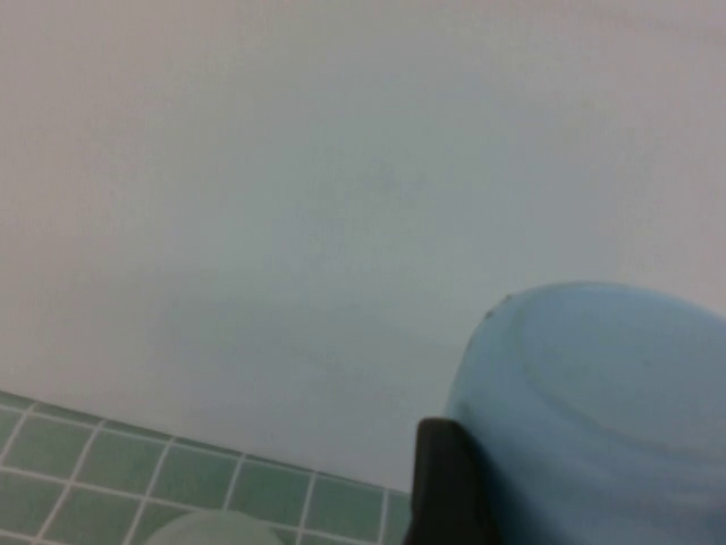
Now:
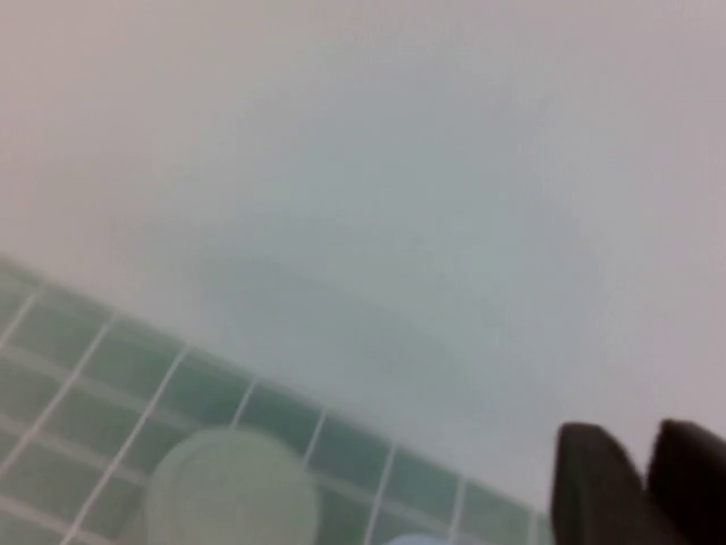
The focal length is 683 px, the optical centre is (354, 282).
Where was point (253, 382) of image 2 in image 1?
[242, 452]
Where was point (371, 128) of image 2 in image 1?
[284, 203]
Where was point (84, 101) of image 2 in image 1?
[33, 228]
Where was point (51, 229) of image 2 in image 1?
[30, 346]
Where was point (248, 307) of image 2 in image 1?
[220, 382]
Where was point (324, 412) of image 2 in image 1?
[313, 468]
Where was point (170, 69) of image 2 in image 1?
[101, 186]
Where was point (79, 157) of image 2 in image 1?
[40, 277]
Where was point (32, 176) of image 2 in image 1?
[3, 302]
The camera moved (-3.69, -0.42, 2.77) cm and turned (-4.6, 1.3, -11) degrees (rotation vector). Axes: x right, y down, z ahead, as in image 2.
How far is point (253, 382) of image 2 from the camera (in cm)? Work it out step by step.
Match in image 1: (242, 452)
Lens distortion: small
With the camera's turn undone = (242, 452) rotated by (4.6, -1.3, 11) degrees = (203, 370)
Disparity in x = 203 − 253 = -50 px
Pixels from centre = 203 − 354 = -151 px
Depth = (focal length × move right − pixels from centre × move ahead) / disparity = (683 × (-3.69) − (-151) × 2.77) / (-50) = (-2520.27 − (-418.27)) / (-50) = -2102 / (-50) = 42.0 cm
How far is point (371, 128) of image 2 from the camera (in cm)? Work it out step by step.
Match in image 1: (284, 203)
Lens distortion: small
With the camera's turn undone = (284, 203) rotated by (4.6, -1.3, 11) degrees = (289, 133)
Disparity in x = 289 − 371 = -82 px
Pixels from centre = 289 − 354 = -65 px
Depth = (focal length × move right − pixels from centre × move ahead) / disparity = (683 × (-3.69) − (-65) × 2.77) / (-82) = (-2520.27 − (-180.05)) / (-82) = -2340.22 / (-82) = 28.5 cm
